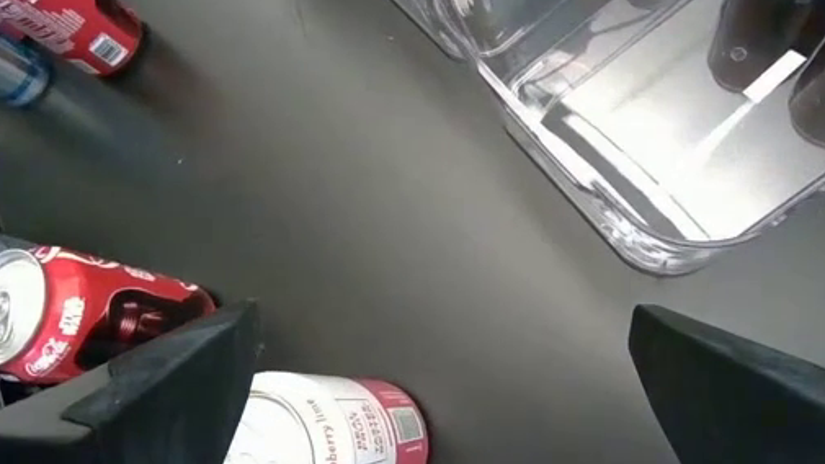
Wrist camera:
The Euclidean distance from the gripper fingertips to the red can near (62, 307) is 21.0cm.
